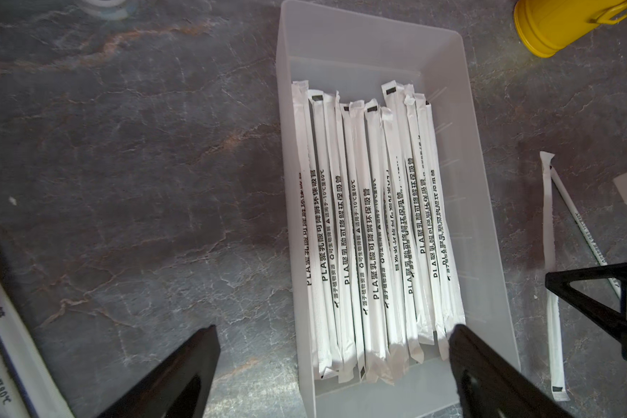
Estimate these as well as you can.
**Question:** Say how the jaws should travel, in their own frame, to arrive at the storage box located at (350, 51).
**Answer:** right: 1.8 cm, up: 10.4 cm, forward: 21.3 cm

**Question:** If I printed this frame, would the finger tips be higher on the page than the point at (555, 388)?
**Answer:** yes

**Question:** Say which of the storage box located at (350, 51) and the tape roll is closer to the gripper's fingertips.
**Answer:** the storage box

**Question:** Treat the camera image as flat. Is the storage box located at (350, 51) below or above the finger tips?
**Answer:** above

